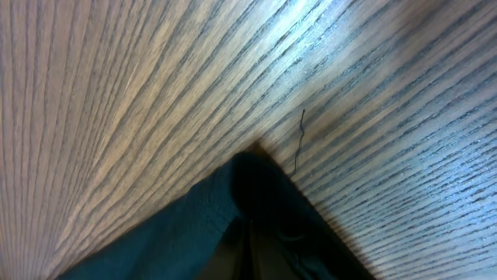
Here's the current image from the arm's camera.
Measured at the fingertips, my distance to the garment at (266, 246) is 2.8 centimeters.
